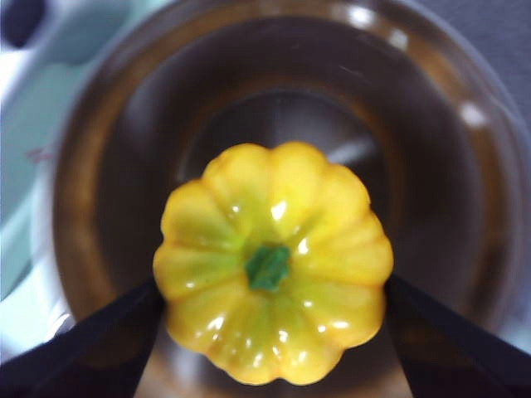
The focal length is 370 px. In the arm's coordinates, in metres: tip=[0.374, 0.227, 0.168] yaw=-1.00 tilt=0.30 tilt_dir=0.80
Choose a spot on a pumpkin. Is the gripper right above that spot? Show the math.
Pumpkin: at (275, 262)
Where the gripper would land: (275, 287)
Error right in the picture ≈ 0.002 m
Error up in the picture ≈ 0.016 m
Picture right, in the arm's axes = (cos(yaw), sin(yaw)) = (cos(-1.00), sin(-1.00)) = (0.540, -0.841)
Picture up, in the arm's axes = (-sin(yaw), cos(yaw)) = (0.841, 0.540)
Move = error right × picture right + error up × picture up = 0.002 × (0.540, -0.841) + 0.016 × (0.841, 0.540) = (0.015, 0.007) m
Goal = tip + move = (0.374, 0.227) + (0.015, 0.007) = (0.389, 0.234) m
Distance to move = √(0.015² + 0.007²) = 0.017 m
Lined up (within 0.02 m)? 0.017 < 0.02, so yes
